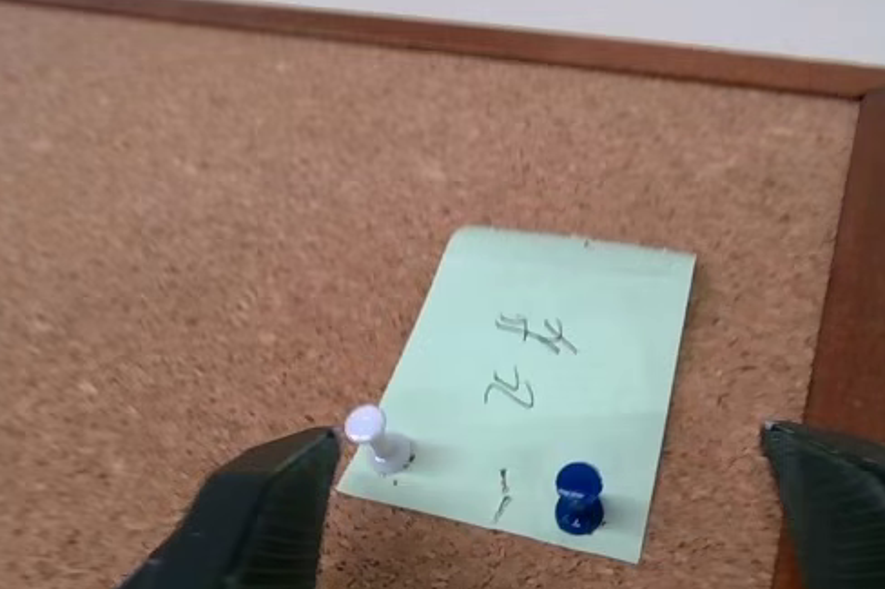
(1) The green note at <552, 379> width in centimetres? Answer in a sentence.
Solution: It measures about 5.1 cm.
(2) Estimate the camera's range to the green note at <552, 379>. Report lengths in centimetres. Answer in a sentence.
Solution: It's about 13.1 cm away.
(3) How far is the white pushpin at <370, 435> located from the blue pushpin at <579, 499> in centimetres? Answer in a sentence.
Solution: My estimate is 3.4 cm.
